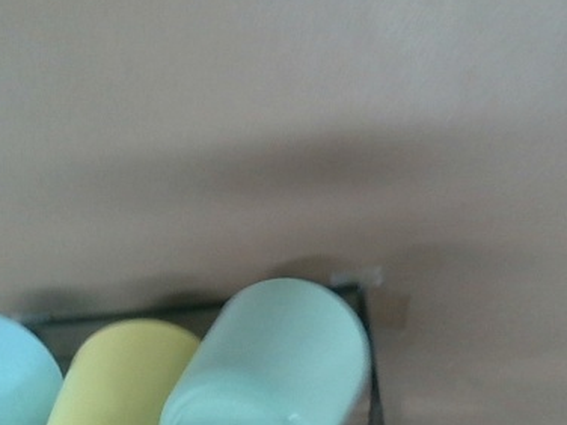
Which object has the greater depth, the rack at (376, 421) or the mint-green cup at (263, 394)? -> Looks like the rack.
what is distance between the rack at (376, 421) and the mint-green cup at (263, 394) -> Around 175 mm.
How far would I have to move to get from the point at (249, 321) to the point at (456, 332) in a straight line? -> roughly 163 mm
